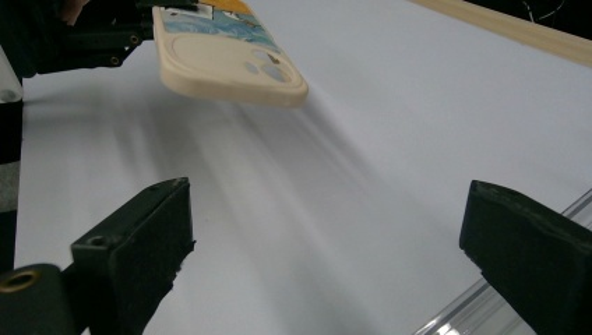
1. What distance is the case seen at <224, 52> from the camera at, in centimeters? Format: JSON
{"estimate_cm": 17.5}
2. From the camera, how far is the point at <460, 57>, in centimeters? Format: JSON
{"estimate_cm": 32.2}
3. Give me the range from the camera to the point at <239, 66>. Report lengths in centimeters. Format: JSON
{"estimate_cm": 16.8}
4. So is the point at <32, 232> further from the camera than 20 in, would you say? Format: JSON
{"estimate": false}
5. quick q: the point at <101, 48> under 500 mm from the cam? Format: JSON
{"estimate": true}
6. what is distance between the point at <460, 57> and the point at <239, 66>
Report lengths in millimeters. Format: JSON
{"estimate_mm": 265}
